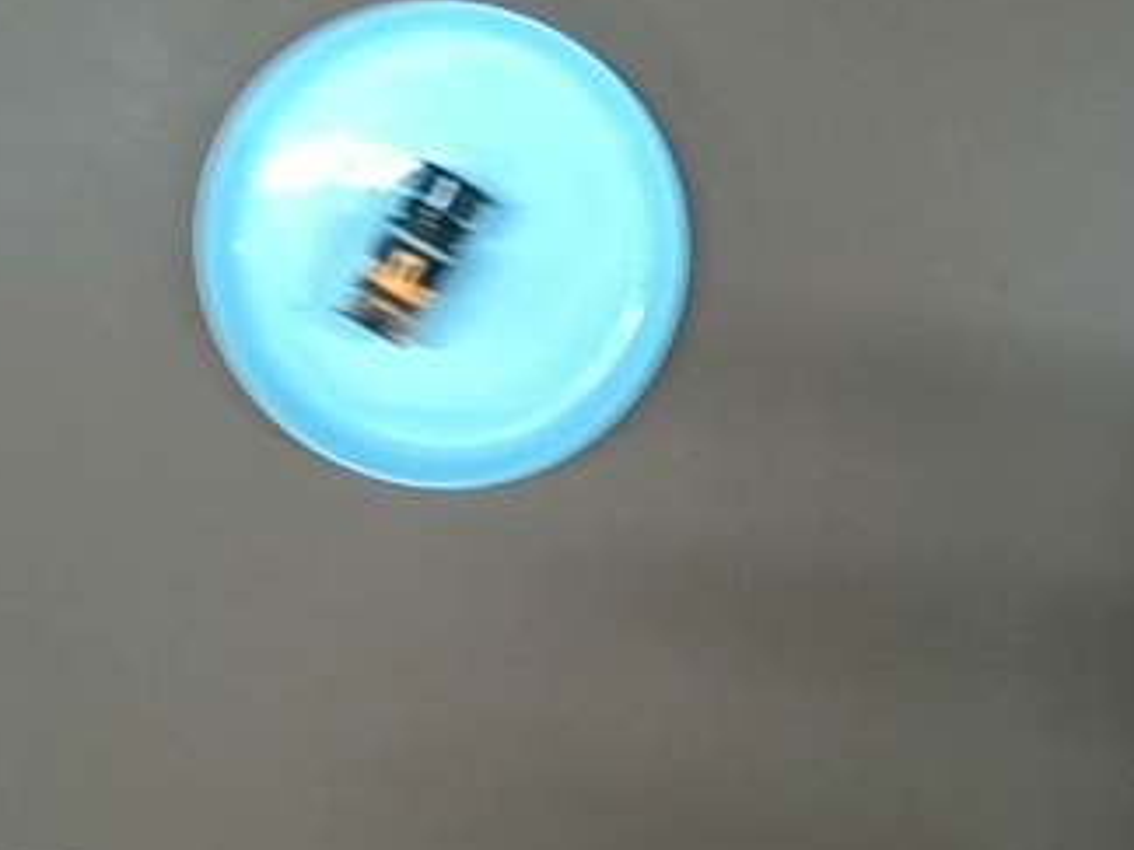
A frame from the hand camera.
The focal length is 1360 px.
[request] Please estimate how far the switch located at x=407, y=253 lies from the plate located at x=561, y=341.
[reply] 7.4 centimetres
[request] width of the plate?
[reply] 19.1 centimetres
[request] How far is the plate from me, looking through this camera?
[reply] 53.8 centimetres
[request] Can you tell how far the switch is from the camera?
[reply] 50.1 centimetres
